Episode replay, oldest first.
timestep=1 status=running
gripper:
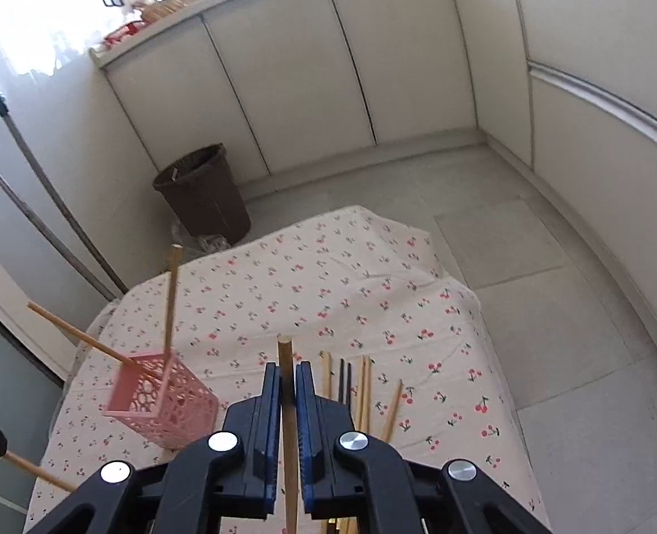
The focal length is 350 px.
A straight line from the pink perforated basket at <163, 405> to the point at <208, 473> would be 25.7 centimeters long.
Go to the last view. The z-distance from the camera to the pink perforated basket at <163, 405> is 26.7 centimeters.
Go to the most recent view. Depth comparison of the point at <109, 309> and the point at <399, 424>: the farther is the point at <109, 309>.
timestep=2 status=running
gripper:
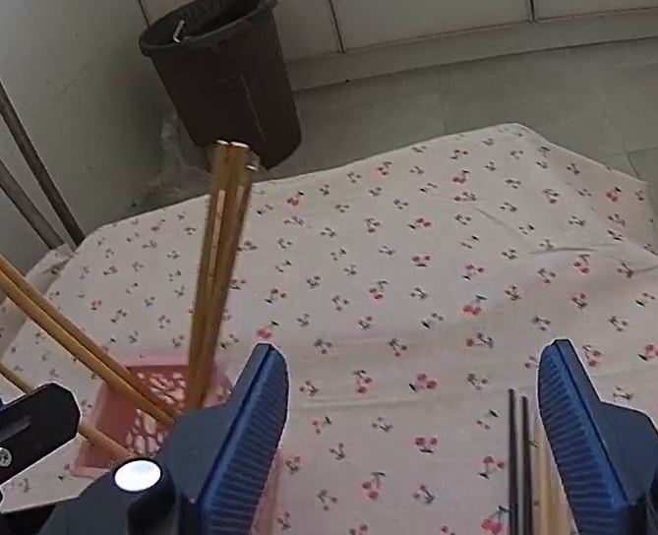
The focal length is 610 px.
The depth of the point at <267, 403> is 11.2 centimeters.
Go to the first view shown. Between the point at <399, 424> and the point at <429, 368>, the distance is 6.8 centimeters.
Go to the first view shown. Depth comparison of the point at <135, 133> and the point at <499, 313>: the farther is the point at <135, 133>.
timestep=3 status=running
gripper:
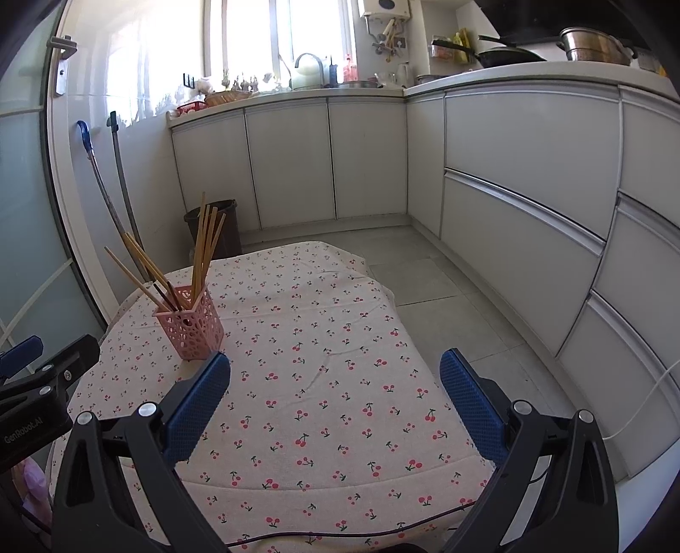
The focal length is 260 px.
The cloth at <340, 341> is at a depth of 39.3 centimeters.
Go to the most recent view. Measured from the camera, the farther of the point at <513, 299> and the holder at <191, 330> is the point at <513, 299>.
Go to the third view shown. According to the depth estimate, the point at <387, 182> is 131.3 centimeters from the camera.
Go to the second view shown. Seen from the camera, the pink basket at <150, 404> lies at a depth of 33.3 centimeters.
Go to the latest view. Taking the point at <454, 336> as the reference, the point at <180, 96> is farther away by 30.6 centimeters.
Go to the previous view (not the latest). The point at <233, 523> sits 8.7 centimeters from the camera.
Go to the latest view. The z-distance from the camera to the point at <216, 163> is 112.4 centimeters.
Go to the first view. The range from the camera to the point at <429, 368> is 33.6 centimeters.
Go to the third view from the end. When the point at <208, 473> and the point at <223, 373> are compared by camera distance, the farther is the point at <223, 373>.
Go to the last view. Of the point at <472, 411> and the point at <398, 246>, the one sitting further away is the point at <398, 246>.
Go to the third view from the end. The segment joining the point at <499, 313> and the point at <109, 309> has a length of 81.7 centimeters.
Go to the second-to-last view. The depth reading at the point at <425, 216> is 49.7 centimeters.
